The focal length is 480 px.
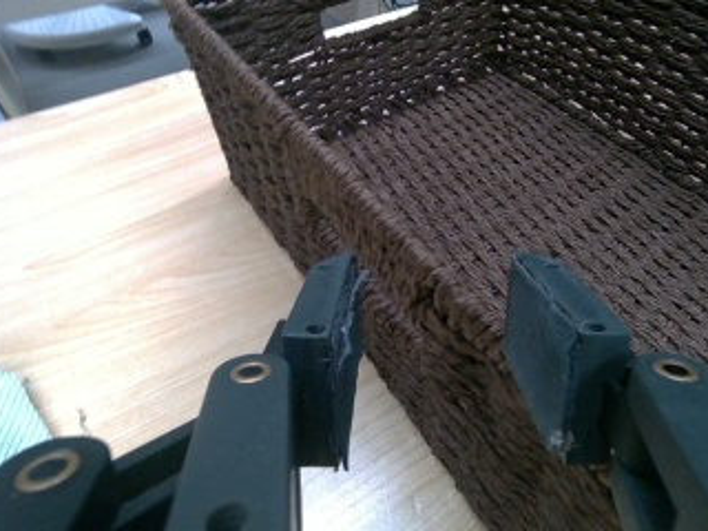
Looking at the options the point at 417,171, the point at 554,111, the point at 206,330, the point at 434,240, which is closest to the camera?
the point at 206,330

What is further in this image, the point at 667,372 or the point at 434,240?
the point at 434,240

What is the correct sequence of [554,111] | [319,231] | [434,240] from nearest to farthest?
[319,231] < [434,240] < [554,111]

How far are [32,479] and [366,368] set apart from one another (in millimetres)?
191

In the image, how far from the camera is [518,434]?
5.05 inches

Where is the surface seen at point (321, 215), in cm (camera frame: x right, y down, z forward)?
(-1.3, -2.0, 19.8)

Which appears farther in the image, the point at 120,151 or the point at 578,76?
the point at 120,151

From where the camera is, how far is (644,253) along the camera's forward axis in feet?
0.881

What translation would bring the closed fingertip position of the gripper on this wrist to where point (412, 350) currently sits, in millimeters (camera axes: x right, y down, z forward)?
(5, 24, 64)

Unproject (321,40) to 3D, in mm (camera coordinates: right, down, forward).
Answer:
(-21, -147, 316)

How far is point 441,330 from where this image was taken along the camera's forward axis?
140 mm

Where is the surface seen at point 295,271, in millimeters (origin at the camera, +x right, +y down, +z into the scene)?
(-34, 3, 285)

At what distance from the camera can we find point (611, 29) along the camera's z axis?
0.310m

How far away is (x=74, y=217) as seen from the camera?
324 millimetres

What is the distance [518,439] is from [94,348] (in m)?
0.221

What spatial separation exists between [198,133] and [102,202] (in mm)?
92

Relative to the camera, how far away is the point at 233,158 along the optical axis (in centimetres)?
29.6

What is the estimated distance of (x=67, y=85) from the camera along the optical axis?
62.67 inches

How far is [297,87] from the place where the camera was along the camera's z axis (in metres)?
0.322

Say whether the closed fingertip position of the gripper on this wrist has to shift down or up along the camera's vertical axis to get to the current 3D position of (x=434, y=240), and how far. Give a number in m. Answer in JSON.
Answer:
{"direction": "up", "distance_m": 0.023}

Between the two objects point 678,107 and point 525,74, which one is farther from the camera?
point 525,74

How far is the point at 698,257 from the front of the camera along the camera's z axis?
26.3 centimetres

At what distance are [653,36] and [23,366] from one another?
407 mm

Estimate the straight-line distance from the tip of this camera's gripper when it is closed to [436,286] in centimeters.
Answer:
2.1

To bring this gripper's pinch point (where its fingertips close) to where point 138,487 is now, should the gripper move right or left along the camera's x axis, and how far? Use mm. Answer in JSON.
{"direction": "left", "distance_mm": 45}

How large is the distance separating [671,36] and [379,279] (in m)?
0.260

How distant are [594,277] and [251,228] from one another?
0.208m
